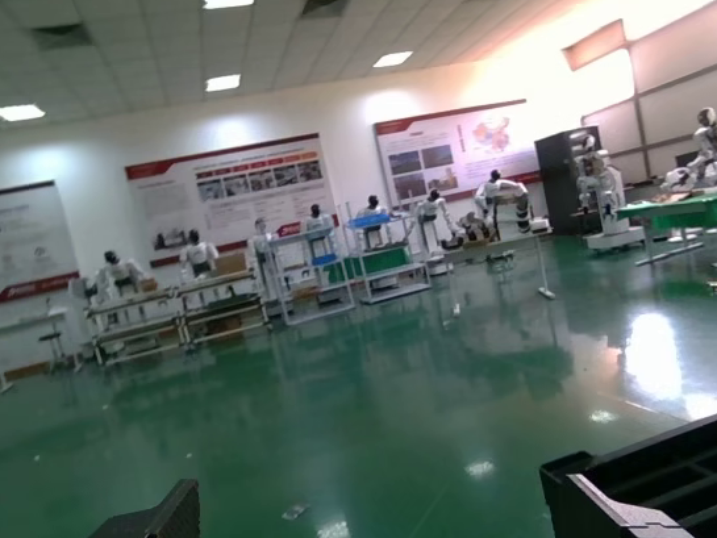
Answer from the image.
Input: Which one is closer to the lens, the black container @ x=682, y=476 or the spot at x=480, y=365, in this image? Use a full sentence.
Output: For the black container @ x=682, y=476 versus the spot at x=480, y=365, closer to the camera is the black container @ x=682, y=476.
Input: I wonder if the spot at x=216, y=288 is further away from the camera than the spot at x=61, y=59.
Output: yes
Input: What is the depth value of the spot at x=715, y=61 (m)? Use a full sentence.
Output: The spot at x=715, y=61 is at a depth of 6.98 m.
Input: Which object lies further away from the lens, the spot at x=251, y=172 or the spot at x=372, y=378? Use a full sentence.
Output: Comparing the spot at x=372, y=378 and the spot at x=251, y=172, the more distant object is the spot at x=251, y=172.
